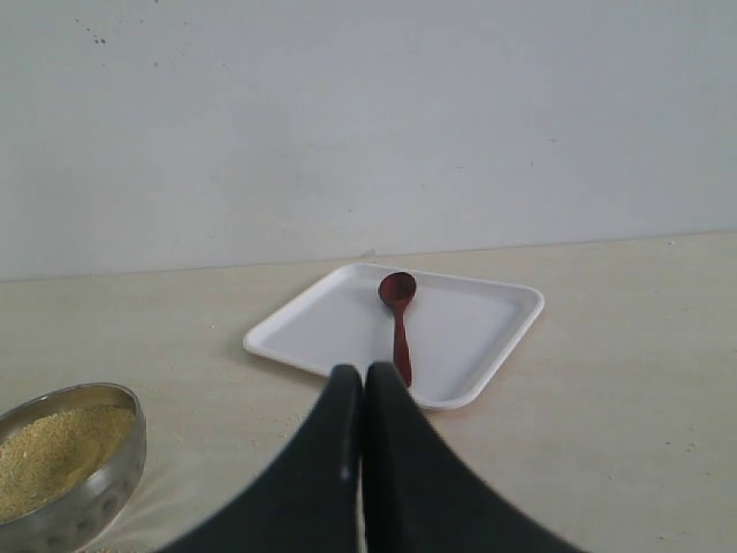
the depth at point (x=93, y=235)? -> 807 mm
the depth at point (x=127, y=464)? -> 373 mm
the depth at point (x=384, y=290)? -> 605 mm
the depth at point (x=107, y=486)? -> 359 mm
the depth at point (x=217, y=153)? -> 703 mm
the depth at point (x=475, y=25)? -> 569 mm
